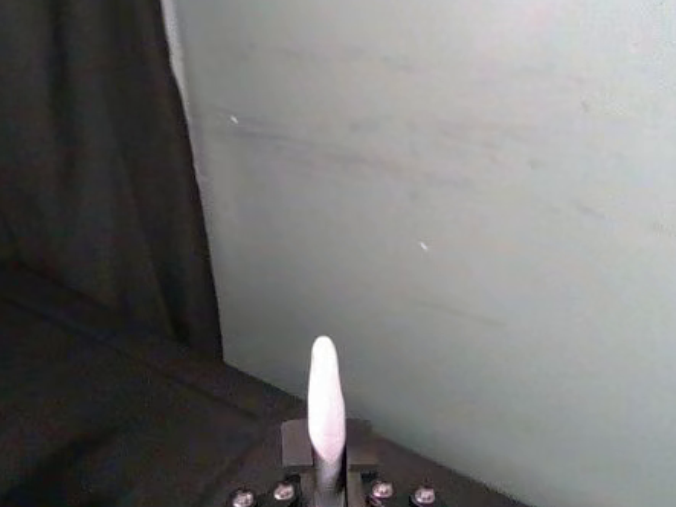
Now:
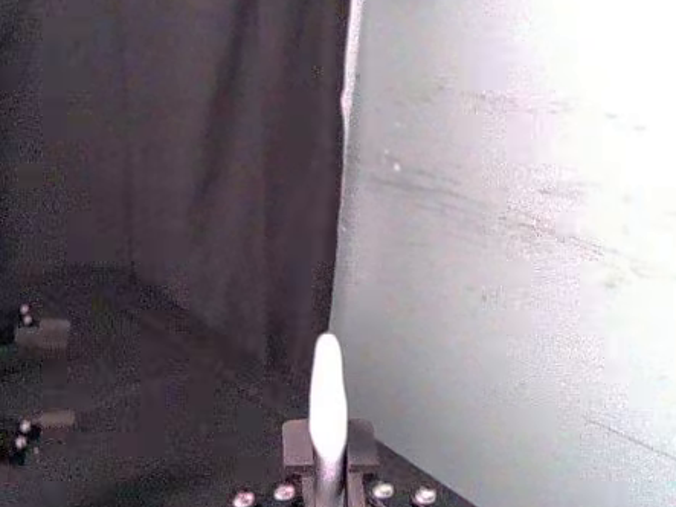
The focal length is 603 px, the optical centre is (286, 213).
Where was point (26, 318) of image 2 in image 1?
out of view
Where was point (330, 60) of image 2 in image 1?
[151, 32]
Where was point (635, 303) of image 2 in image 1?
[432, 207]
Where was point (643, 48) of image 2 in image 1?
[398, 1]
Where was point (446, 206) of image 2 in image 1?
[280, 147]
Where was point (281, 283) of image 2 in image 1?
[159, 235]
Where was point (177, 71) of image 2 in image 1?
[6, 77]
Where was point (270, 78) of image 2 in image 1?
[98, 62]
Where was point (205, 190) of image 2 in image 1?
[64, 176]
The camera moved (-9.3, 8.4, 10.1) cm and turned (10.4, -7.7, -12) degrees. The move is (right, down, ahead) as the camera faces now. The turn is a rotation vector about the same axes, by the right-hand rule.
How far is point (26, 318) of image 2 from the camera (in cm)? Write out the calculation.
Match in image 1: out of view, so can't triangulate
Depth by eye ≈ 39.5 cm
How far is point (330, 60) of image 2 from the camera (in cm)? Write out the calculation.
Match in image 1: (151, 32)
Lens distortion: small
Without the rotation = (151, 32) rotated by (-10.4, 7.7, 12) degrees = (264, 133)
Disparity in y = 133 - 60 = 73 px
Pixels from centre = 133 - 213 = -80 px
Depth = (focal length × move down - pixels from centre × move ahead) / disparity = (603 × 8.4 - (-80) × 10.1) / 73 = (5065.2 - (-808)) / 73 = 5873.2 / 73 = 80.5 cm
